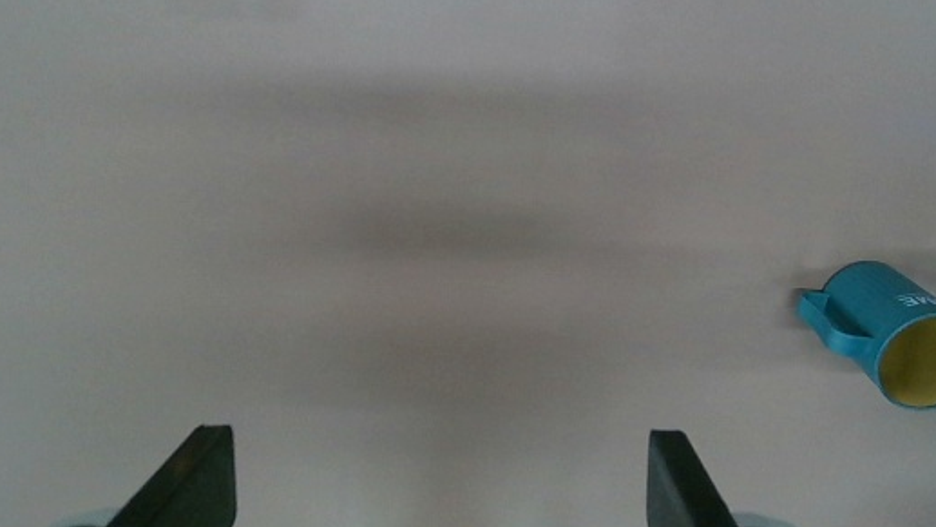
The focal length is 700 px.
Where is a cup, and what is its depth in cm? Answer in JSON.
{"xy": [871, 316], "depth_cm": 51.5}
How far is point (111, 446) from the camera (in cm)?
60.0
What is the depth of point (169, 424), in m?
0.596
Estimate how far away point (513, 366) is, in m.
0.591
